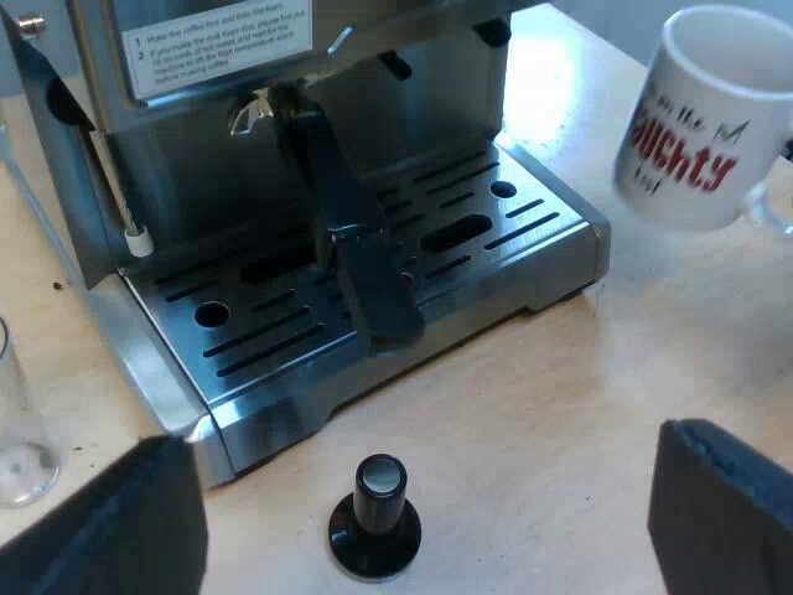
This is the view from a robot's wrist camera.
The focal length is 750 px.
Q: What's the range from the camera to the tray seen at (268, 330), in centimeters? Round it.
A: about 42 centimeters
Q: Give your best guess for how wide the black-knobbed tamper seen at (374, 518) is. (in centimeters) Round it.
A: about 5 centimeters
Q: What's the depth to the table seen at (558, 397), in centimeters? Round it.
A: about 48 centimeters
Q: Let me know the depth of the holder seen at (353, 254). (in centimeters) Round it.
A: about 27 centimeters
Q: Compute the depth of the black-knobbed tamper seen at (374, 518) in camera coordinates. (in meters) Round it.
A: about 0.37 meters
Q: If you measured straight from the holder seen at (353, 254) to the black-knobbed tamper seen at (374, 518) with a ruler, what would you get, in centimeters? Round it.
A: about 15 centimeters
